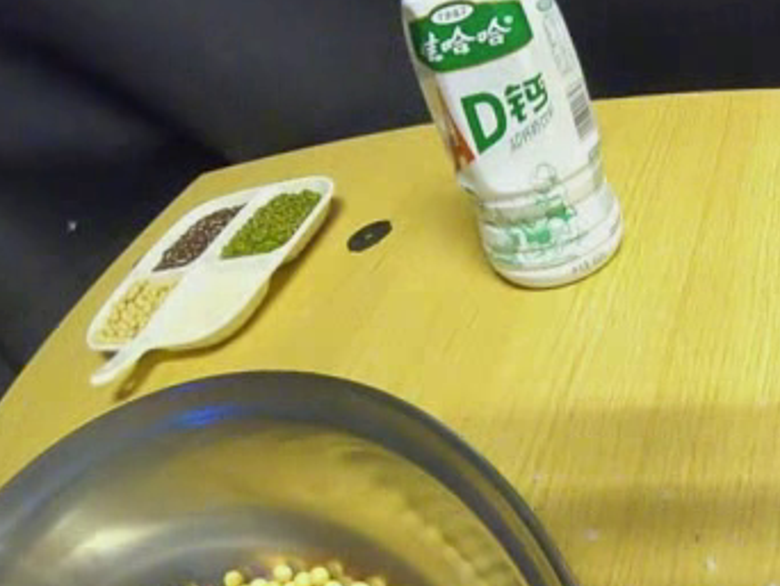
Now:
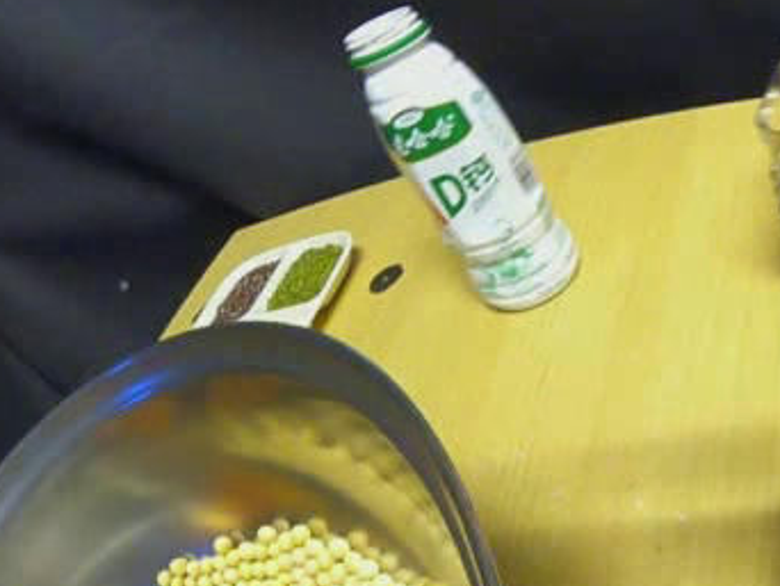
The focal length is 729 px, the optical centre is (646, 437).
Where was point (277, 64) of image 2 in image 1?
out of view
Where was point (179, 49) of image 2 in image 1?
out of view
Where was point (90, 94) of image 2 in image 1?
[87, 6]
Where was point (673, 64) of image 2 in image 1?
[722, 40]
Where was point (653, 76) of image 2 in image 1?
[698, 49]
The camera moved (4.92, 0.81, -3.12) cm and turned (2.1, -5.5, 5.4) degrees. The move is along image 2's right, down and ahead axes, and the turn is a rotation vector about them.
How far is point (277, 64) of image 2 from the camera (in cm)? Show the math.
Match in image 1: out of view, so can't triangulate
Estimated depth: about 49.8 cm
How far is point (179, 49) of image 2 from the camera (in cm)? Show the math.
Match in image 1: out of view, so can't triangulate
Estimated depth: about 45.9 cm
